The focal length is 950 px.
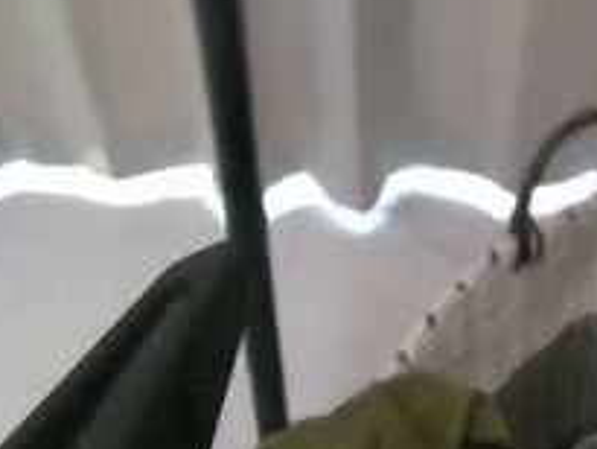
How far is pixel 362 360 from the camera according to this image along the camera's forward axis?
118.5 centimetres

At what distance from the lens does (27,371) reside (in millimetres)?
1213

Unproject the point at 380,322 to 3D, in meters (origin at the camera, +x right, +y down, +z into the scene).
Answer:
(0.106, 0.127, 1.234)

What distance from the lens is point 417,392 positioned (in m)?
0.531

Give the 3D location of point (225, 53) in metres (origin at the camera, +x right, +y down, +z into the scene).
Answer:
(-0.036, -0.090, 0.538)

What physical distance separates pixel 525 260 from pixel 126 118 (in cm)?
87.1

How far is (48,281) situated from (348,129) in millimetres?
436

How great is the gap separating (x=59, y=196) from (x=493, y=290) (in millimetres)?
959

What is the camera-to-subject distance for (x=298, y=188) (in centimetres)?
142.1

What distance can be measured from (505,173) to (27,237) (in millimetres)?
664

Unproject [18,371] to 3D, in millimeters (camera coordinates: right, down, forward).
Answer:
(-320, 177, 1215)

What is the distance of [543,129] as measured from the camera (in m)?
1.310

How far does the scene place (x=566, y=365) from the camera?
0.783m

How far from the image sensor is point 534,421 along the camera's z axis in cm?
78.8

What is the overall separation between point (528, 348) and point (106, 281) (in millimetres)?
739

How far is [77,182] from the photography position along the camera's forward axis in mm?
1478

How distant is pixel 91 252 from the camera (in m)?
1.380
